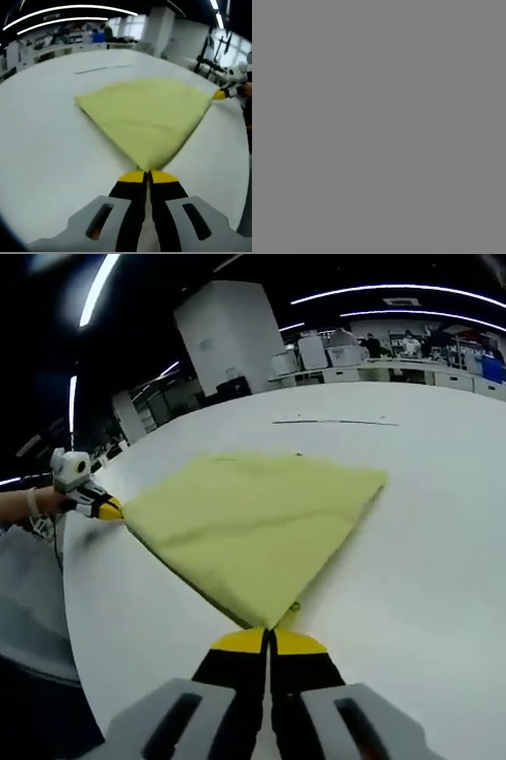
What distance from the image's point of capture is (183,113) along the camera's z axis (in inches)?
8.33

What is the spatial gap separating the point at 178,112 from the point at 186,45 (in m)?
4.65

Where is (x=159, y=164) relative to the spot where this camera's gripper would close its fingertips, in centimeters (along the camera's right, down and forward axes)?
(1.9, 0.0, 0.5)

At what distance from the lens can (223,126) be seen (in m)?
0.20

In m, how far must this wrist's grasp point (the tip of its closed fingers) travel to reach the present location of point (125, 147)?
0.04

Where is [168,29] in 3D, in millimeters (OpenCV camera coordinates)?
(1395, -3702, 2807)

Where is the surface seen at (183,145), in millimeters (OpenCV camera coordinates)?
(90, 31, 159)

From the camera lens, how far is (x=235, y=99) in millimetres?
422

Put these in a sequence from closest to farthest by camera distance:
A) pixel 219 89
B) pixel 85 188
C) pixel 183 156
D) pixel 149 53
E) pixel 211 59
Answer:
1. pixel 85 188
2. pixel 183 156
3. pixel 219 89
4. pixel 211 59
5. pixel 149 53

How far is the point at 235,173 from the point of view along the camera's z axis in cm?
11.1

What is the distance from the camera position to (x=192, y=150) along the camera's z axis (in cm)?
15.1

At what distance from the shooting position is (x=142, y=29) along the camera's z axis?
3415 mm

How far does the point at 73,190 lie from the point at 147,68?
50.7cm

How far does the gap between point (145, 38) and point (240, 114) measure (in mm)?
4567

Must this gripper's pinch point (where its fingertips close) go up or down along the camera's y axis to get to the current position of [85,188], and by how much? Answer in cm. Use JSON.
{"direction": "down", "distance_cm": 2.0}

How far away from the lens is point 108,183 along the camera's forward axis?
113mm

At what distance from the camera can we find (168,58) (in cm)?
315.9

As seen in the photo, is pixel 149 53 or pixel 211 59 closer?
pixel 211 59

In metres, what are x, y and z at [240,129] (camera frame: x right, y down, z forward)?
(0.344, 0.014, 0.206)

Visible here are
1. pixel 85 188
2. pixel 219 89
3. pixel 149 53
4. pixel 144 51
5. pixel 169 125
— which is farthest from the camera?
pixel 149 53

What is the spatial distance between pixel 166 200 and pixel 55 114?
0.719 ft

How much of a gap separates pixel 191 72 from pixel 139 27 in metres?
4.80

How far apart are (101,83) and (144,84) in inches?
4.73

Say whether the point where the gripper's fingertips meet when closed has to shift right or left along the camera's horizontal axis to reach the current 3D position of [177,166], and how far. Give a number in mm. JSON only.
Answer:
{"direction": "right", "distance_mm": 46}

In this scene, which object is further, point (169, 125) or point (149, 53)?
point (149, 53)

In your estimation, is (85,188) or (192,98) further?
(192,98)

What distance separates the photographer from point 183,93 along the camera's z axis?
29.7 centimetres
